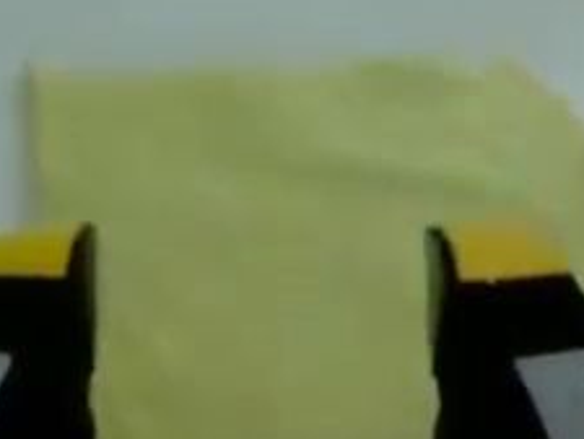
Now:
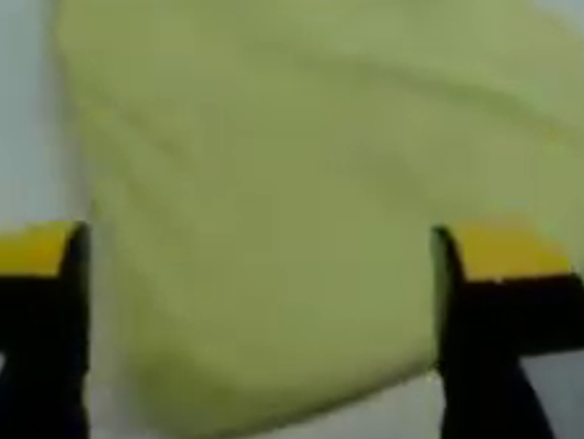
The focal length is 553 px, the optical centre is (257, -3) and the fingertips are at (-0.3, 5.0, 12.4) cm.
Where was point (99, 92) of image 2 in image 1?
[75, 207]
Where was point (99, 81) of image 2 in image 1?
[75, 196]
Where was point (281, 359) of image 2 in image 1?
out of view
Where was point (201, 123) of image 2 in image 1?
[178, 239]
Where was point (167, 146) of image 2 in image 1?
[144, 265]
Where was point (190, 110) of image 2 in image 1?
[168, 224]
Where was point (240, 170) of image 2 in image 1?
[218, 287]
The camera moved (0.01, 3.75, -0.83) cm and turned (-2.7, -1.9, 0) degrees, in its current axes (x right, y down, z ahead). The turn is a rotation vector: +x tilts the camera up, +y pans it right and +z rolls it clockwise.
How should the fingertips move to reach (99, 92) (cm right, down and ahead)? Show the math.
Match in image 1: (75, 207)
Lens distortion: too large to triangulate
Estimated depth ≈ 21.0 cm
Right of the camera ≈ -6.2 cm
Down from the camera ≈ 3.7 cm
Offset = (right, down, depth) - fingertips = (-6.2, 3.7, 21.0) - (-0.3, 5.0, 12.4) = (-5.9, -1.3, 8.6) cm
If I closed now, would that point be between the fingertips? no
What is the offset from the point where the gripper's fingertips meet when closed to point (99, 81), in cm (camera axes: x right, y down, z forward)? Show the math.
Match in image 1: (75, 196)
Lens distortion: too large to triangulate
Estimated depth ≈ 21.3 cm
Right of the camera ≈ -6.3 cm
Down from the camera ≈ 3.4 cm
Offset = (right, down, depth) - fingertips = (-6.3, 3.4, 21.3) - (-0.3, 5.0, 12.4) = (-6.0, -1.6, 8.9) cm
If I closed now, would that point be between the fingertips? no
